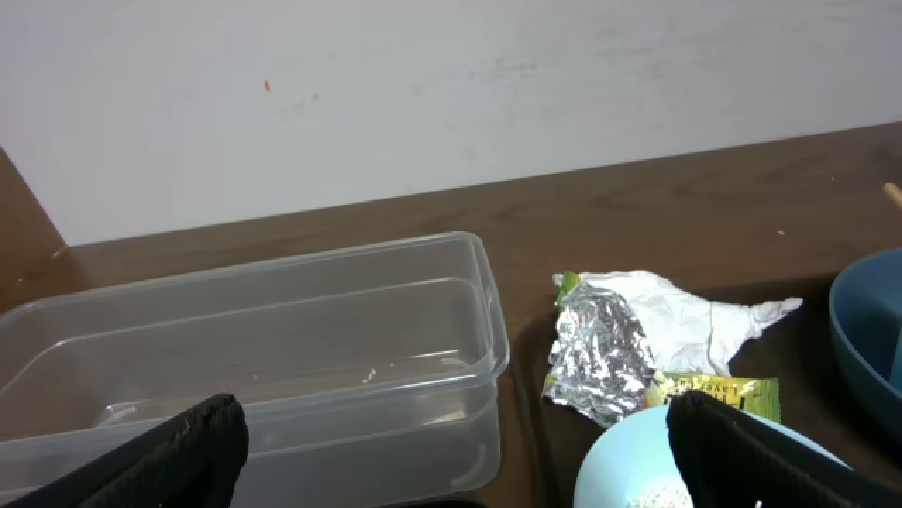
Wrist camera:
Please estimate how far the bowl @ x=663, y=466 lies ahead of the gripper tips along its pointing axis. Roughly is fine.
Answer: 9 cm
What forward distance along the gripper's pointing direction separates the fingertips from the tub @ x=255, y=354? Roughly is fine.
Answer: 20 cm
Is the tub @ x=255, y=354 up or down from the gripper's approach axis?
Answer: down
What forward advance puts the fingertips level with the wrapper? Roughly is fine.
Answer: 16 cm
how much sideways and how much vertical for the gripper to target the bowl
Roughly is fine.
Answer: 10 cm right, 12 cm down
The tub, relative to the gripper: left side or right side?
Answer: left
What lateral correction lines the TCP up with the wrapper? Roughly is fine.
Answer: 11 cm right
